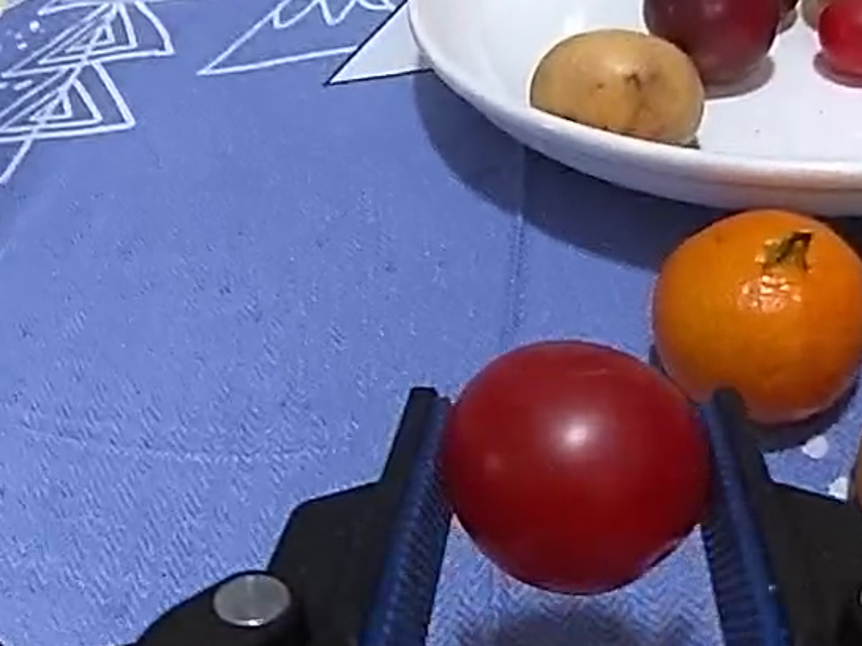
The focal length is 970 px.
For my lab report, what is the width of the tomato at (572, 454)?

The tomato at (572, 454): about 1.1 inches.

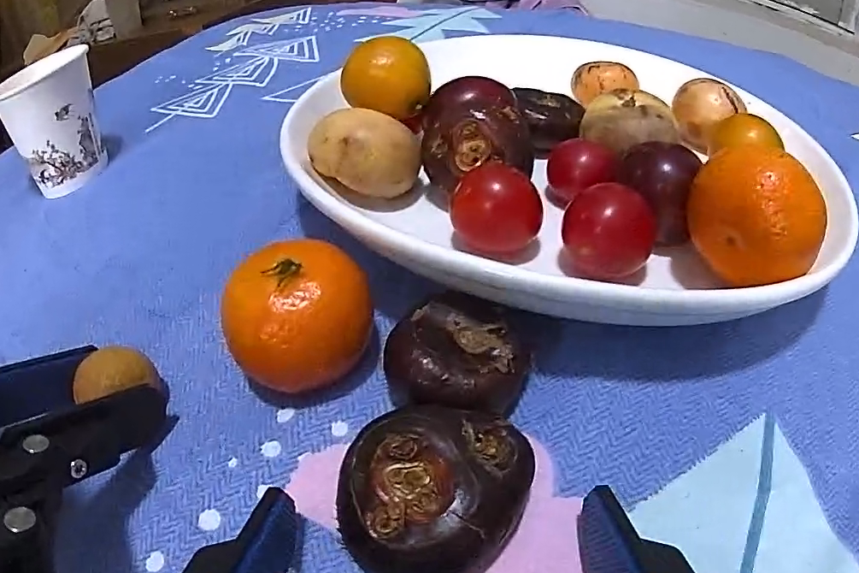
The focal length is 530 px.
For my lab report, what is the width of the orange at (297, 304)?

The orange at (297, 304): about 1.6 inches.

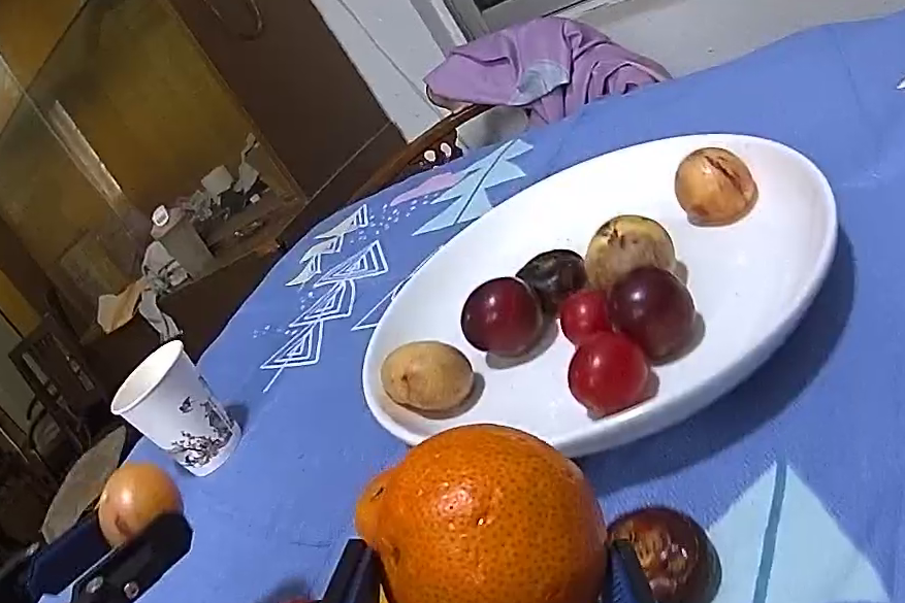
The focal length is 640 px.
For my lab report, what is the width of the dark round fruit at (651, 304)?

The dark round fruit at (651, 304): about 1.5 inches.

